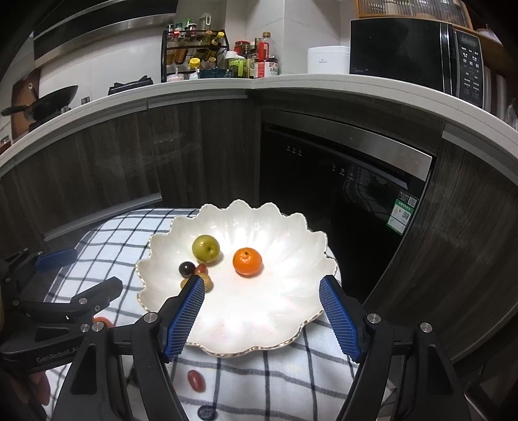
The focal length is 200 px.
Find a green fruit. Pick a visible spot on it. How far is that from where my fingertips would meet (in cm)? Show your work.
Where the fingertips would meet: at (263, 278), depth ≈ 12.9 cm
Green fruit: at (206, 246), depth ≈ 31.5 cm
Forward = object depth - fingertip depth = 31.5 - 12.9 = 18.6 cm
Right of the fingertips ≈ -9.2 cm
Down from the fingertips ≈ 0.1 cm
Straight-line distance = √(forward² + right² + down²) = √(18.6² + (-9.2)² + 0.1²) = 20.8 cm
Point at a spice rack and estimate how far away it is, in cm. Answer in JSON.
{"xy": [166, 70], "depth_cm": 66.0}
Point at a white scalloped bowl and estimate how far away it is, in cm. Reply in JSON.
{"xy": [263, 310], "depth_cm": 26.4}
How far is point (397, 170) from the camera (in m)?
0.32
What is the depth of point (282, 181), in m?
0.68
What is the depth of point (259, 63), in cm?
62.7
